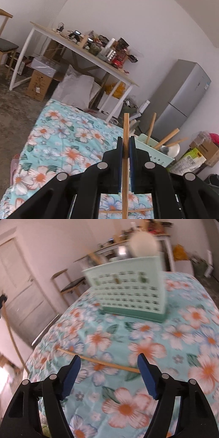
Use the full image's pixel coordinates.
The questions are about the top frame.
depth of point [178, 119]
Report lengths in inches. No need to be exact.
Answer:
I'd estimate 84 inches.
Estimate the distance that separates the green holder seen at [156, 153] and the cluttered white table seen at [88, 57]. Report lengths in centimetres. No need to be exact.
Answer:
~94 centimetres
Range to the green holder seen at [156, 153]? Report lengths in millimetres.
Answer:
The green holder seen at [156, 153] sits about 358 millimetres away.
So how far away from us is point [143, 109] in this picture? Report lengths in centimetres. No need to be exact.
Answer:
It's roughly 245 centimetres from the lens.
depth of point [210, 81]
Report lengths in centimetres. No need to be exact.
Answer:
Around 186 centimetres.
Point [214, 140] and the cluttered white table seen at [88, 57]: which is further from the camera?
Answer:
It's point [214, 140].
